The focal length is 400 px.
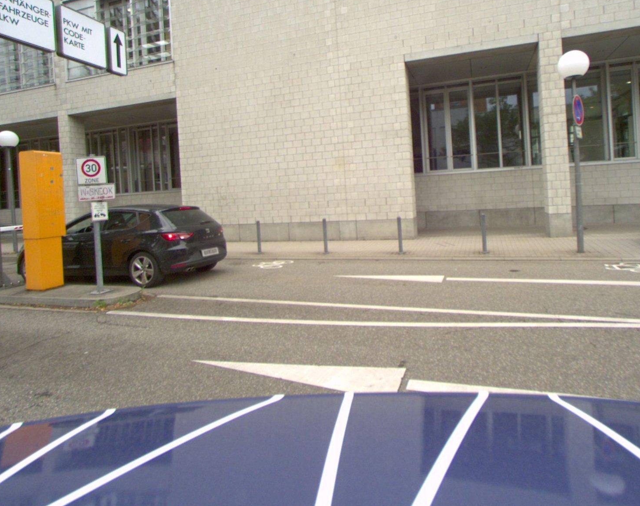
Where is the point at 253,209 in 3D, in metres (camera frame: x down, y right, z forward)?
(-1.35, -1.99, 12.27)

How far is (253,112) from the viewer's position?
38.5 feet

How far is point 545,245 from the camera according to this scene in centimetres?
876

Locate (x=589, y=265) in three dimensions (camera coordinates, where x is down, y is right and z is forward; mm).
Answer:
(242, 4930, 6993)

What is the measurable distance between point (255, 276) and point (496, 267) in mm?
4768

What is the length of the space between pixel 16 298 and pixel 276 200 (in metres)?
6.42

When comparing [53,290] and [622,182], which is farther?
[622,182]

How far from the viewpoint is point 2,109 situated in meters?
15.8

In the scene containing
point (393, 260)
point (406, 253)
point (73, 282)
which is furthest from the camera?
point (406, 253)

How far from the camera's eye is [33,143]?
19.6 m

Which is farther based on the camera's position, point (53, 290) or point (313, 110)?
point (313, 110)

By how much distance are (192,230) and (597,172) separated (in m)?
10.9

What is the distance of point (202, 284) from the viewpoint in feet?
26.0

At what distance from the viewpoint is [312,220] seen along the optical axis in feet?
38.0

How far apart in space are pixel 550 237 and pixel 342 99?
6.57 metres

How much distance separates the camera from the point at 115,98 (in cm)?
1364

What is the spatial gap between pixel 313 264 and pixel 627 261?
6.20 m

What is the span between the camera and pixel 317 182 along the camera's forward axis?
11.3m

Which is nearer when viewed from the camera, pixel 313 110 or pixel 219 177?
pixel 313 110

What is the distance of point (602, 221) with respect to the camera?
1085 centimetres

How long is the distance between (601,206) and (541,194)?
5.26ft

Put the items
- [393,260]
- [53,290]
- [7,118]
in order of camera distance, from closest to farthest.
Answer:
[53,290]
[393,260]
[7,118]

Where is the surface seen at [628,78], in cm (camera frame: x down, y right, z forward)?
(-629, 1131, 1298)
